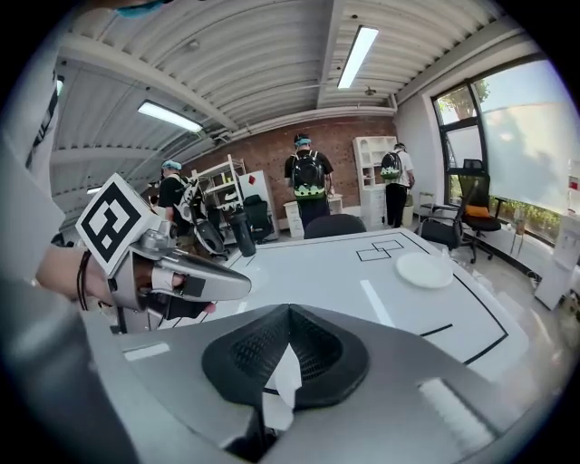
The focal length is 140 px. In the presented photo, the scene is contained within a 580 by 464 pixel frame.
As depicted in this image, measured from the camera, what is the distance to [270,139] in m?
2.79

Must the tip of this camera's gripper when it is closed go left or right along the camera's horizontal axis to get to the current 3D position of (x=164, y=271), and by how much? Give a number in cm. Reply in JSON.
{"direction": "left", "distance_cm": 11.4}

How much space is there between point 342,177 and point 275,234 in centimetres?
203.7

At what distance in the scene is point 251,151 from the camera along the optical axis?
9.532 feet

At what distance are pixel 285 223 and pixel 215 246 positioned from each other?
202.4 cm

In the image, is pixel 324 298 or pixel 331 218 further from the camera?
pixel 331 218

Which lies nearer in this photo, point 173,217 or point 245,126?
point 173,217

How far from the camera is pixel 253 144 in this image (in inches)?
112.13

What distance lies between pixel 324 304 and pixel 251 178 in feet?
9.05

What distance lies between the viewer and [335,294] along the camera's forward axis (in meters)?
0.29

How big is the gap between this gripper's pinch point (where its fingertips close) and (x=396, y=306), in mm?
255

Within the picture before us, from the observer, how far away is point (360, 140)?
238.7 centimetres

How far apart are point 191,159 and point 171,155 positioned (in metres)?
0.57

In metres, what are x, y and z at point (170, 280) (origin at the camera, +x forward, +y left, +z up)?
(0.104, 0.115, -0.043)

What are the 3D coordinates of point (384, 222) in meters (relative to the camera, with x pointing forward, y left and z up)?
(2.555, -1.996, 0.285)

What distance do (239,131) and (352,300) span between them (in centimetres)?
341.7

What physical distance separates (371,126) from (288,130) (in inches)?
78.02

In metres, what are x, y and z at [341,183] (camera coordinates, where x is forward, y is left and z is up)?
(3.015, -1.210, 1.240)

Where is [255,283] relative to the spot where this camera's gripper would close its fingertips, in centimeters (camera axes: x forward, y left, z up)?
(28.6, 9.7, -8.8)

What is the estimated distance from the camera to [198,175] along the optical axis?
2.55 m

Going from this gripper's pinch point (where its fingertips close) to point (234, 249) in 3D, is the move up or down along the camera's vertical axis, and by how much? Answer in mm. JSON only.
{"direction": "down", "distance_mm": 269}

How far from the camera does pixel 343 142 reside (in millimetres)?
2694

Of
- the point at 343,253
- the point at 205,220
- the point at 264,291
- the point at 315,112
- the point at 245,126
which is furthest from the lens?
the point at 245,126

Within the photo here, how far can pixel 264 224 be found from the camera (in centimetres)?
252.2

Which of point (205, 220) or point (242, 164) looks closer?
point (205, 220)

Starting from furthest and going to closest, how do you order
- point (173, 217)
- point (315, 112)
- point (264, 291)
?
1. point (315, 112)
2. point (173, 217)
3. point (264, 291)

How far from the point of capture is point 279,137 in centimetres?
276.4
